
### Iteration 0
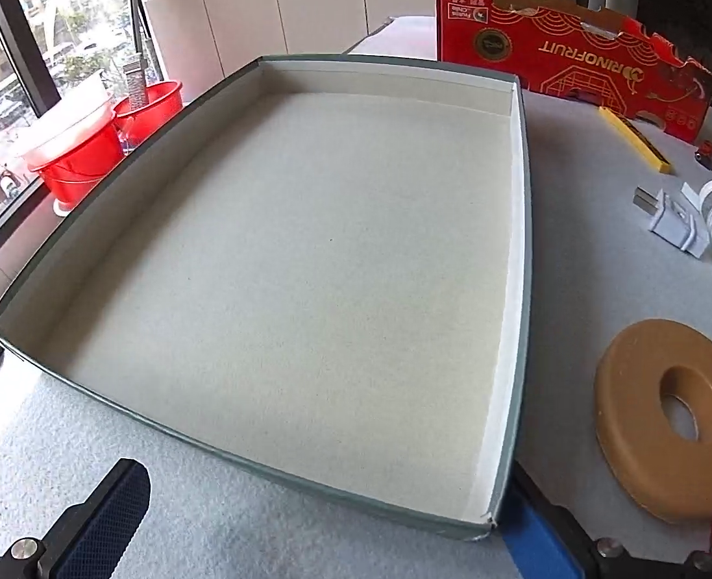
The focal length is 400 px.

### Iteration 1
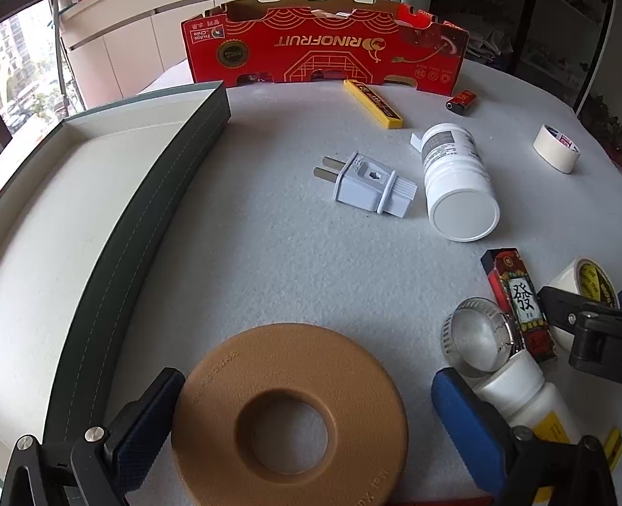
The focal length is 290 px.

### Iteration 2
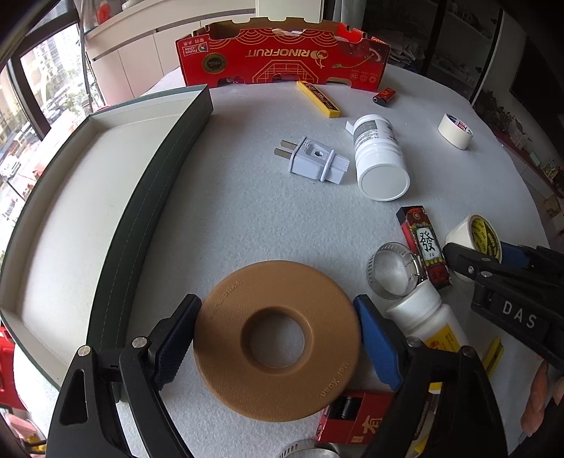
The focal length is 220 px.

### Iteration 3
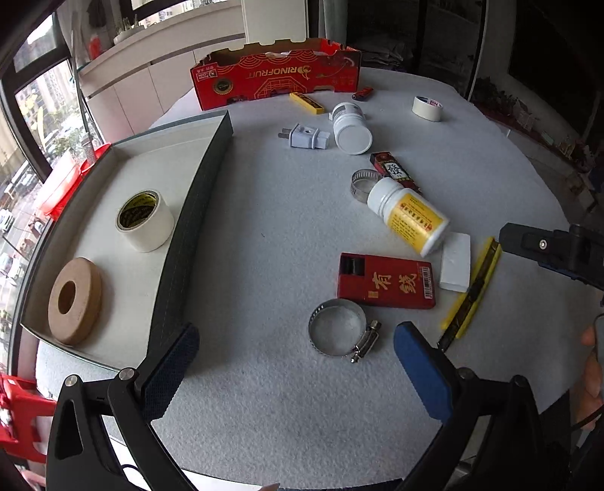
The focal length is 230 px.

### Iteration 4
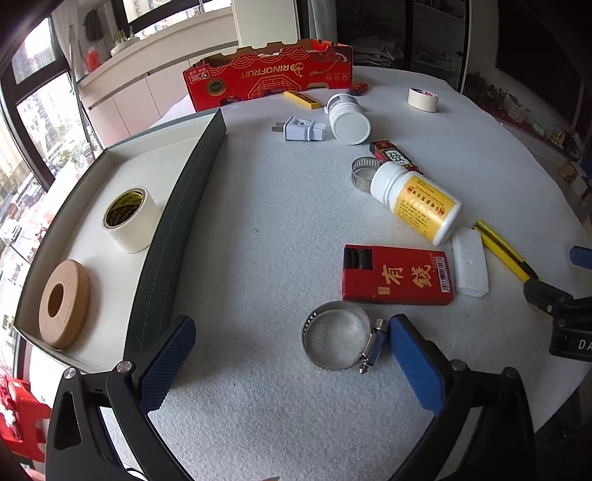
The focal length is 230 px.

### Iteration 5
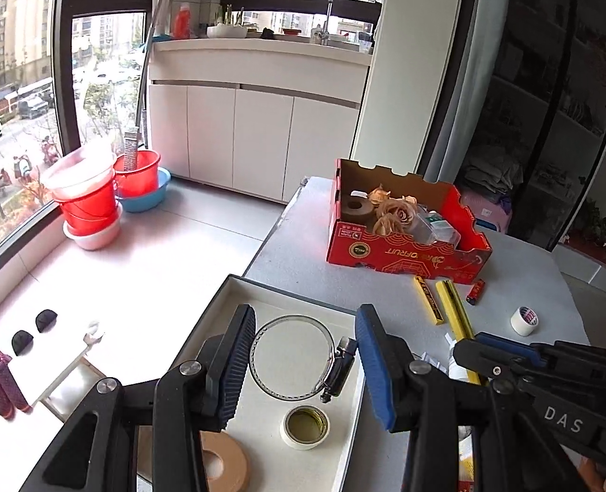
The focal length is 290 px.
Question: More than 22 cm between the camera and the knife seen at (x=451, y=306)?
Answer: nope

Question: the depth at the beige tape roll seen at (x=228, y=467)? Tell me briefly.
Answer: Around 21.4 cm.

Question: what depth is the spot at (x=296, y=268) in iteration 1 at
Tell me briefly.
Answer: The depth is 13.7 cm.

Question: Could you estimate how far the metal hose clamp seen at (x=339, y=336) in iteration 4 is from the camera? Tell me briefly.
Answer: Depth: 11.2 cm.

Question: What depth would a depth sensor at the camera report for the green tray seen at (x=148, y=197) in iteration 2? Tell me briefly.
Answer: Approximately 12.5 cm.

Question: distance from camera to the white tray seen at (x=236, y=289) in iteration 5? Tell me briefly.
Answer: 40.3 cm from the camera.

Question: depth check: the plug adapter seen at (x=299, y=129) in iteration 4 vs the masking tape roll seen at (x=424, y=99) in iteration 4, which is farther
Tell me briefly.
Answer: The masking tape roll.

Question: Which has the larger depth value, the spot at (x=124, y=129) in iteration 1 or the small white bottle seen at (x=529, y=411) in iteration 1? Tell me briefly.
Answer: The spot at (x=124, y=129) in iteration 1 is further.

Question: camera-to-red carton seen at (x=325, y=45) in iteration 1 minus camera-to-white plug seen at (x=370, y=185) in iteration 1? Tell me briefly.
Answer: Around 9.2 cm deeper.

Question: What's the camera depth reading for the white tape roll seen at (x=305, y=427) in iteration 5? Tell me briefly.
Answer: Estimated at 27.3 cm.

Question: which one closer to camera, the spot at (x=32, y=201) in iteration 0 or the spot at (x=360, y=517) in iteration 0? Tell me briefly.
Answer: The nearer one is the spot at (x=360, y=517) in iteration 0.

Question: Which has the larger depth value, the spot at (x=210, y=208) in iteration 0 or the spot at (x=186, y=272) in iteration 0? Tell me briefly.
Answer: The spot at (x=210, y=208) in iteration 0 is further away.

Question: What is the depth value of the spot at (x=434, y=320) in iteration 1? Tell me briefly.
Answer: Approximately 12.2 cm.

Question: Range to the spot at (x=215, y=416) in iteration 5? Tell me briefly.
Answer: Approximately 6.4 cm.

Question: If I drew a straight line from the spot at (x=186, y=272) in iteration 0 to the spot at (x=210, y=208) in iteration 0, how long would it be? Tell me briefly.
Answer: Roughly 4.7 cm in a straight line.

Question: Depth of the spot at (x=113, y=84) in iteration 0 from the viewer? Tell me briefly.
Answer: Its depth is about 128.0 cm.

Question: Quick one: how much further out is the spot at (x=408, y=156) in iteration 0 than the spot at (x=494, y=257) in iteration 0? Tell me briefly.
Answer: Close to 5.3 cm.

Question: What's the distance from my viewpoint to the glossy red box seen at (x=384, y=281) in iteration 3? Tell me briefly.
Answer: 14.2 cm.

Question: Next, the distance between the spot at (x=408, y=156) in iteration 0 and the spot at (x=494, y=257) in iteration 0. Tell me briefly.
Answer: I'd say 8.8 cm.

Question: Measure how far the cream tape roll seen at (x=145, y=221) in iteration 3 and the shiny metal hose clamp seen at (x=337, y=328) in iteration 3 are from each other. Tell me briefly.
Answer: That's roughly 15.7 cm.

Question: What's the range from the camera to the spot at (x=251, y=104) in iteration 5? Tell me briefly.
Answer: Estimated at 120.4 cm.

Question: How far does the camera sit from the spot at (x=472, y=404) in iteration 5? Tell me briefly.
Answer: That's 6.1 cm.

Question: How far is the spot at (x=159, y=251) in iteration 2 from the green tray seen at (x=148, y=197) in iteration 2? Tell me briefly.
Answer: Approximately 3.7 cm.

